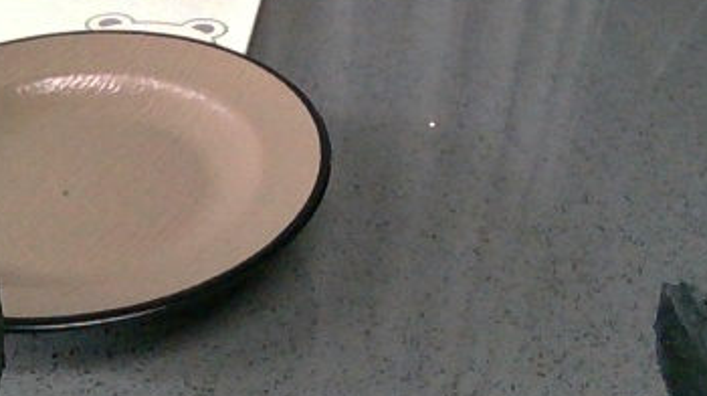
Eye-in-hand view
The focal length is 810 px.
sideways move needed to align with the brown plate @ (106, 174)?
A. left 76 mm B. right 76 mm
A
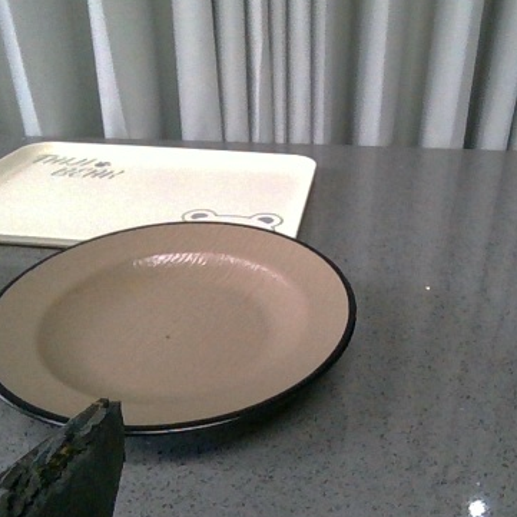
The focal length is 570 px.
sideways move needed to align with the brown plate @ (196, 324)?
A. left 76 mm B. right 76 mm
A
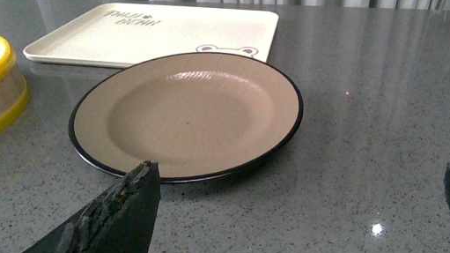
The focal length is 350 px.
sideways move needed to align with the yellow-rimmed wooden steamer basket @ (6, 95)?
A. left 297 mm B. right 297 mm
A
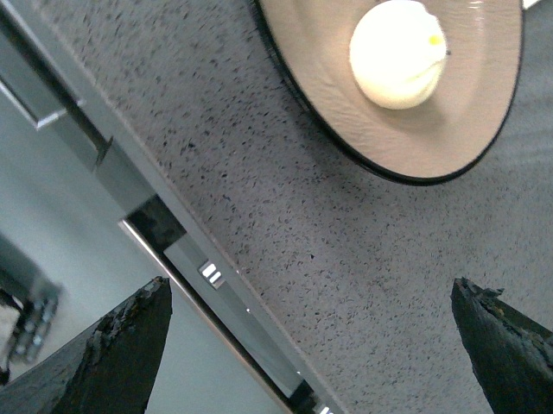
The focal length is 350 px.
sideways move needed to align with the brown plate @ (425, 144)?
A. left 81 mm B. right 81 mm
B
